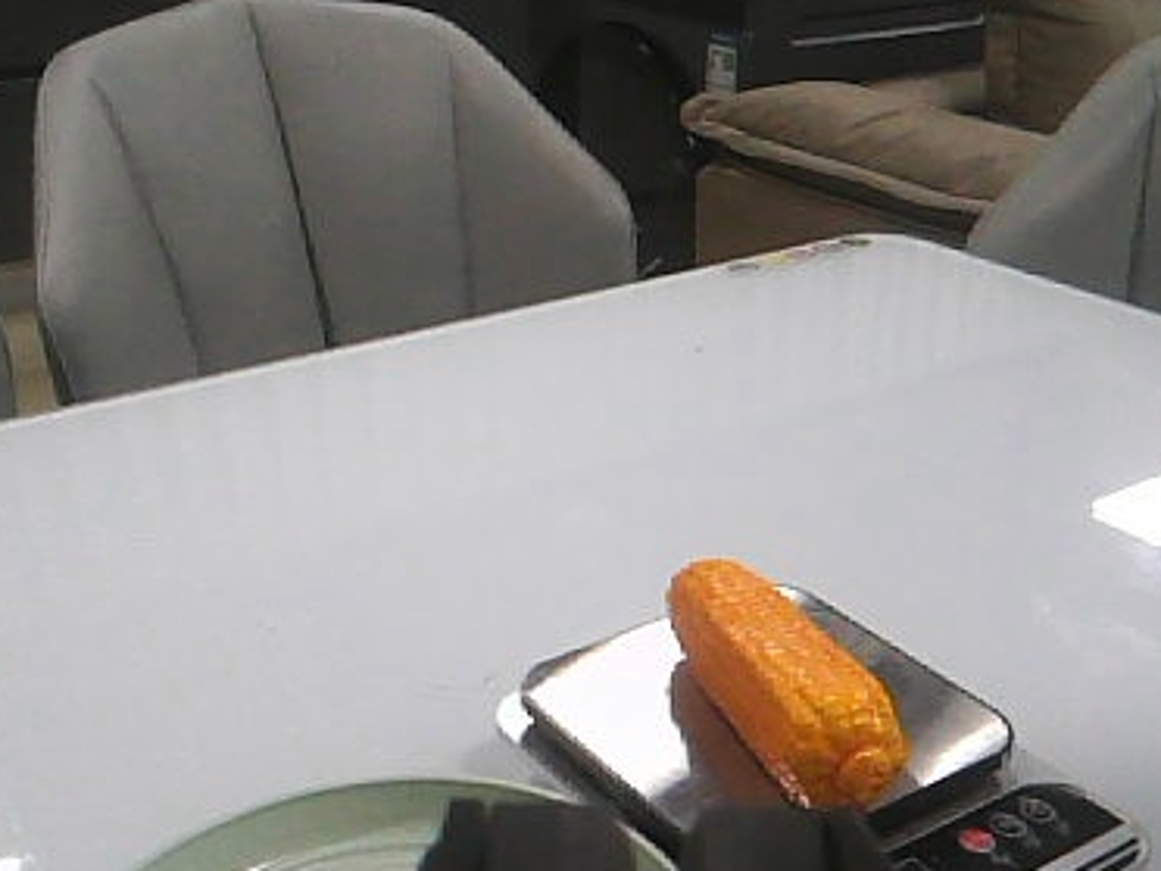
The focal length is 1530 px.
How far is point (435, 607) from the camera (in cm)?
68.8
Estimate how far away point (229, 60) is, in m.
1.212
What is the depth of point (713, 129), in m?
1.990
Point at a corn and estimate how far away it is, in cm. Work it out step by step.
Position in the image: (797, 697)
Endpoints: (732, 723), (832, 639)
Span in the image = √((832 - 732)² + (723 - 639)²) = 131 px
True span ≈ 4.4 cm
Depth = focal length · true span / span in the image = 1530 · 4.4 / 131 = 51.4 cm
